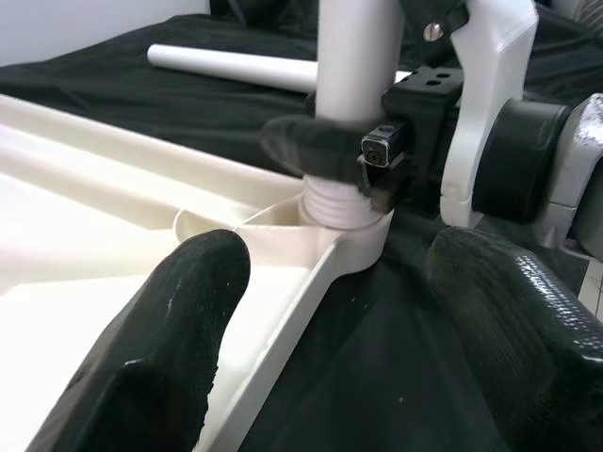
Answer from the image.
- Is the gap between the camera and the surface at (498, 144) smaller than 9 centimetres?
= Nope.
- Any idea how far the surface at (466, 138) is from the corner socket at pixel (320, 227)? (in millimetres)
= 82
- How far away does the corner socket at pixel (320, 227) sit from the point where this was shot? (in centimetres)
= 18.9
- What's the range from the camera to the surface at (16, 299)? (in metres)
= 0.186
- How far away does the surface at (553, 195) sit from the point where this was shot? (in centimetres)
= 12.7
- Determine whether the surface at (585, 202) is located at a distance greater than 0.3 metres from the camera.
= Nope.
